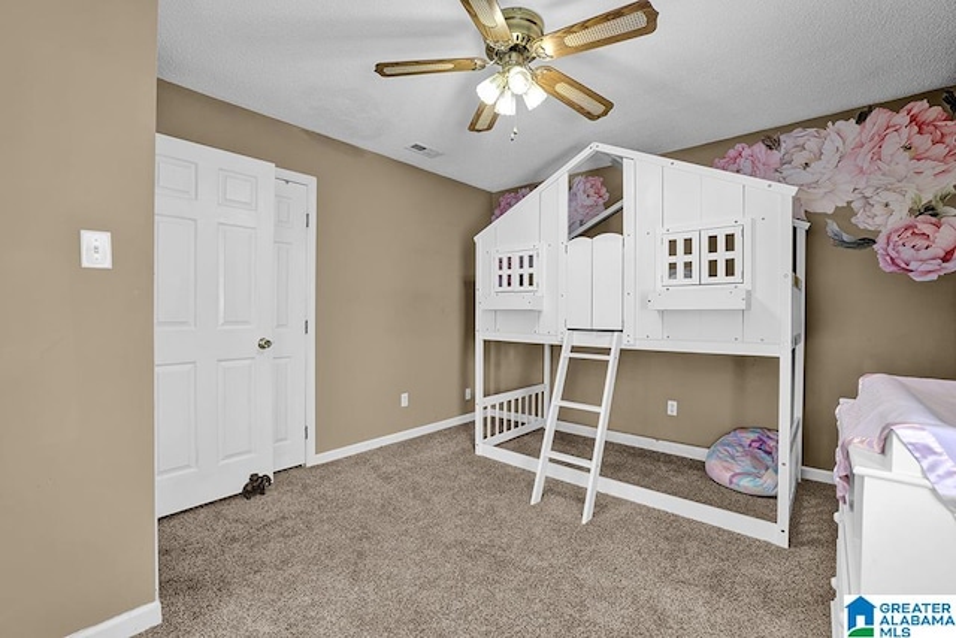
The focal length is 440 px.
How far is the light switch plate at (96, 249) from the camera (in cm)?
142.3
